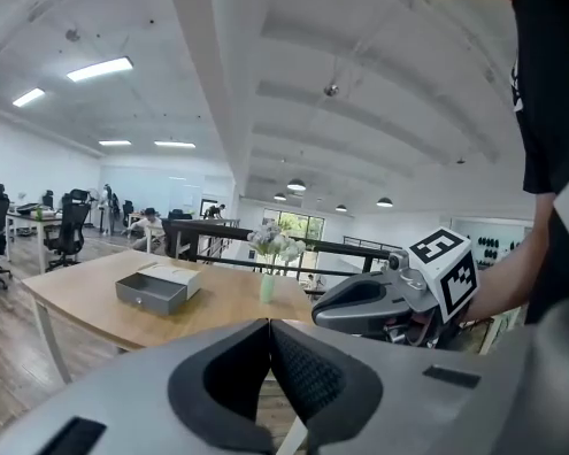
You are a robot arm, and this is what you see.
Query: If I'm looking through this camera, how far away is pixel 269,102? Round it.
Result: 321 centimetres.
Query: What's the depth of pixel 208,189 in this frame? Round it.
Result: 520 centimetres.
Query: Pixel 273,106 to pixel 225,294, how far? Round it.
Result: 388 centimetres.
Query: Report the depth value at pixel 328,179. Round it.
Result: 578 centimetres.
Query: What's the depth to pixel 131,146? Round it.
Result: 424 centimetres.
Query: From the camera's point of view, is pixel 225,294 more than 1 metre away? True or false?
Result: False.
